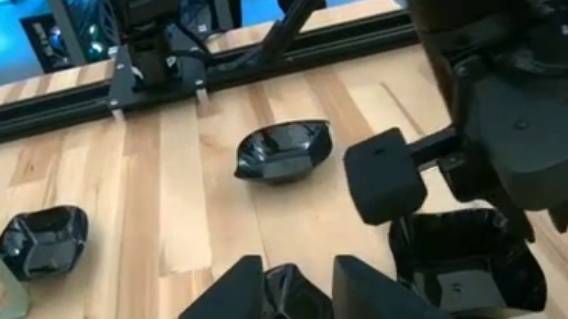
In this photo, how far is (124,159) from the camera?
1.795 feet

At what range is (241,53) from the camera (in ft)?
2.229

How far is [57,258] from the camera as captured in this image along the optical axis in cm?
39.9

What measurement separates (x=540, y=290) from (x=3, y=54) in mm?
4124

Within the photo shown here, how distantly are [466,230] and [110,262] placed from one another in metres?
0.287

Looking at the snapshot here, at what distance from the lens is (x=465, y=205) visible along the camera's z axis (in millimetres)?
410

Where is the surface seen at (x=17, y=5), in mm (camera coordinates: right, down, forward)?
(-2333, -1350, 4319)

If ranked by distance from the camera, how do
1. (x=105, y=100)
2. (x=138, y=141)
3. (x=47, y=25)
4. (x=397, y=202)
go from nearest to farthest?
(x=397, y=202), (x=138, y=141), (x=105, y=100), (x=47, y=25)

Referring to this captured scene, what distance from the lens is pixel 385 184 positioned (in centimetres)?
27.5

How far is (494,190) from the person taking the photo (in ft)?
0.925

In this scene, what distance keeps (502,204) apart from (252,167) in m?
0.232

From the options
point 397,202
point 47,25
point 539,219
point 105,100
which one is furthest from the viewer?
point 47,25

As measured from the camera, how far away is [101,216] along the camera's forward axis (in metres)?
0.471

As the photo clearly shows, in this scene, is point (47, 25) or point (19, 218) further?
point (47, 25)

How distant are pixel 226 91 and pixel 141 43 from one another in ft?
0.387

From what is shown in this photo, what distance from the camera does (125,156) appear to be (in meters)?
0.553

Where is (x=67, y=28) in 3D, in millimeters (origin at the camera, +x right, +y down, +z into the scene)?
(-803, -484, 1832)

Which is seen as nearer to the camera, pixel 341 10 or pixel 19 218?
pixel 19 218

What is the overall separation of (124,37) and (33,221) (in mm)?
243

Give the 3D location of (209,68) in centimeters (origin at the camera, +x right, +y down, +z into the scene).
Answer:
(-9.8, -11.7, 65.3)

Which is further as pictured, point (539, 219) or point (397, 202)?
point (539, 219)

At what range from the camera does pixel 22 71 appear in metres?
3.325

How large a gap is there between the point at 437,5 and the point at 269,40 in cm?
42.7
